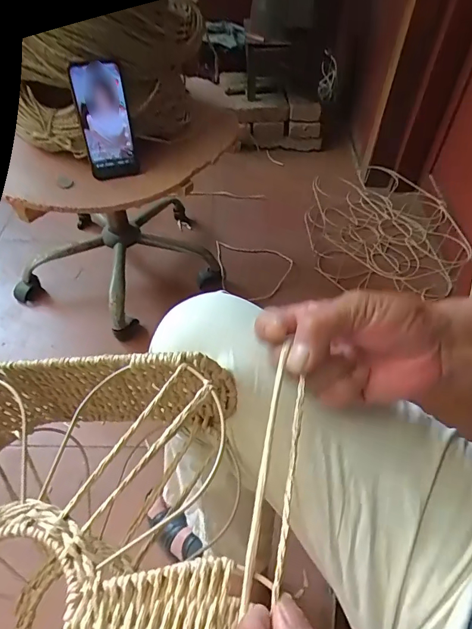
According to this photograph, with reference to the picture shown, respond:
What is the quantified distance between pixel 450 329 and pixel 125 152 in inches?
21.48

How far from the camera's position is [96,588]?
9.48 inches

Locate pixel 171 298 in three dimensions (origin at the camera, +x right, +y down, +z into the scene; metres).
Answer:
(-0.161, -0.041, 1.047)

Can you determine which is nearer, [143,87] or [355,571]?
[355,571]

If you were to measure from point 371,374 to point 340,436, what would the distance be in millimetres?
64

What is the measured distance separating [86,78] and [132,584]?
23.49 inches

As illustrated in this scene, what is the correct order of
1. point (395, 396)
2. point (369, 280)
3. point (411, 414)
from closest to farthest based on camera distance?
point (395, 396) < point (411, 414) < point (369, 280)

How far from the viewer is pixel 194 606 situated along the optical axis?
0.23m

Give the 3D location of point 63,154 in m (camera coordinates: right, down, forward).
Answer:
(-0.273, -0.253, 0.662)

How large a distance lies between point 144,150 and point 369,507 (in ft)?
2.04

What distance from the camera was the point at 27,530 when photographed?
26.1 centimetres

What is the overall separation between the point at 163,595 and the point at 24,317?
0.89 m

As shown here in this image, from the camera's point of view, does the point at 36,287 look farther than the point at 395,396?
Yes

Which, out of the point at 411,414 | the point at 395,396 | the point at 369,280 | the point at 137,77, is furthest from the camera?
the point at 369,280

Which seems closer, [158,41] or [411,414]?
[411,414]

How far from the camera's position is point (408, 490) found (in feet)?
1.08

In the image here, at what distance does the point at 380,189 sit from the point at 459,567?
113.7 cm

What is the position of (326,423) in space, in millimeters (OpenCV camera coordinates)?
(73, 88, 337)

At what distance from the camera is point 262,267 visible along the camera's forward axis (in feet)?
3.63

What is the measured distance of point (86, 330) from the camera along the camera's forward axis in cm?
95.3

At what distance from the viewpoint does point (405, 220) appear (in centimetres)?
108.5

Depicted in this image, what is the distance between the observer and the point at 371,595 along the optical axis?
1.061ft

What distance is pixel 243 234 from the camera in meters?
1.24
